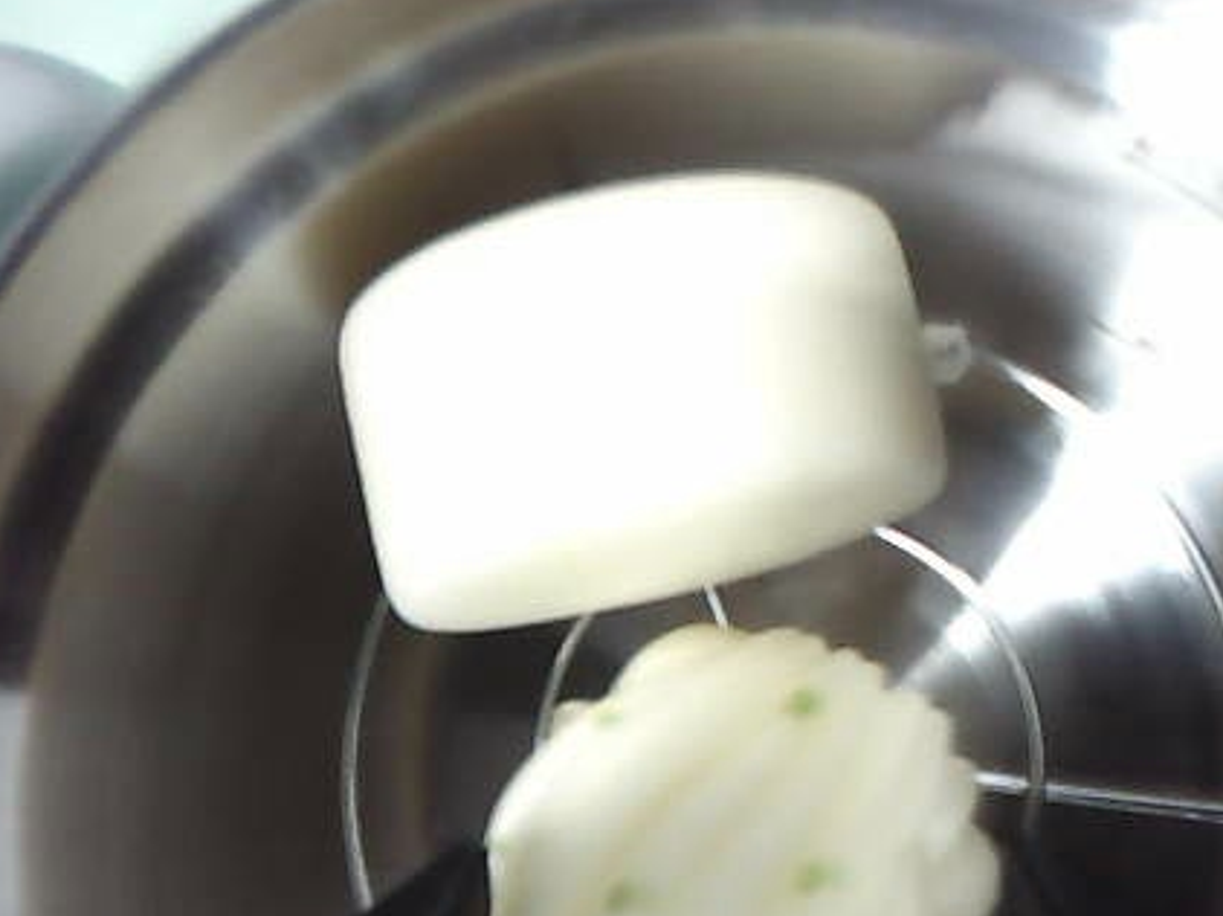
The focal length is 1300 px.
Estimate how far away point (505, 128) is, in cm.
12.6
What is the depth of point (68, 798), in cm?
12.8
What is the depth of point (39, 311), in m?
0.113
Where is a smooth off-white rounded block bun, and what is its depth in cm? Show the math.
Position in the image: (644, 398)
Endpoints: (612, 188), (688, 592)
Span in the image = sqrt((688 - 612)^2 + (592 - 188)^2) = 411 px
Real span ≈ 4.0 cm
Depth = focal length * real span / span in the image = 1300 * 4.0 / 411 = 12.7 cm
